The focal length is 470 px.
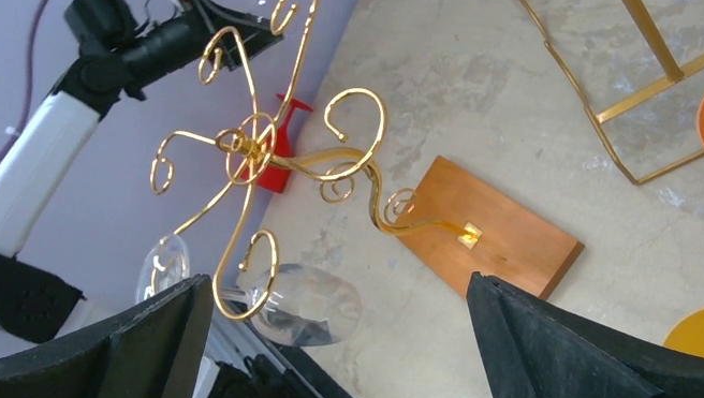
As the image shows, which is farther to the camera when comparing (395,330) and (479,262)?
(395,330)

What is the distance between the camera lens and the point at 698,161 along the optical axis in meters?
0.417

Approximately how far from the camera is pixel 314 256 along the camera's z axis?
29.35 inches

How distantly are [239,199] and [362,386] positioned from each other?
1.379ft

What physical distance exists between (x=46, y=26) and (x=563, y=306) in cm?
74.0

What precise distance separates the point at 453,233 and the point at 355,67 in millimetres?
399

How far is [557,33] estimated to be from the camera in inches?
21.84

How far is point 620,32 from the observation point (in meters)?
0.501

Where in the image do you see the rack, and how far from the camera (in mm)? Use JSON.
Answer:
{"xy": [254, 142], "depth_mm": 333}

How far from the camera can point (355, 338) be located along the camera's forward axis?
2.094ft

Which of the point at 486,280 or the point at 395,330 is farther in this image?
the point at 395,330

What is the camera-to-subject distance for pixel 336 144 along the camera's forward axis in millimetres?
789

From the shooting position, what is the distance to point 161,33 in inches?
21.69

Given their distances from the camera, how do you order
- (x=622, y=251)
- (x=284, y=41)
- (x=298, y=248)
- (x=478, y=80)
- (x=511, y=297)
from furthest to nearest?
(x=284, y=41) > (x=298, y=248) > (x=478, y=80) > (x=622, y=251) > (x=511, y=297)

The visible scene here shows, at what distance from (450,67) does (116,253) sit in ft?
2.006

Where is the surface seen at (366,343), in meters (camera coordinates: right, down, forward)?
(0.019, 0.191, 0.622)

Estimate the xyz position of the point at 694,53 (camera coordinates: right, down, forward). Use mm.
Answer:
(331, -141, 444)

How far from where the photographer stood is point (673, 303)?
40.1 cm
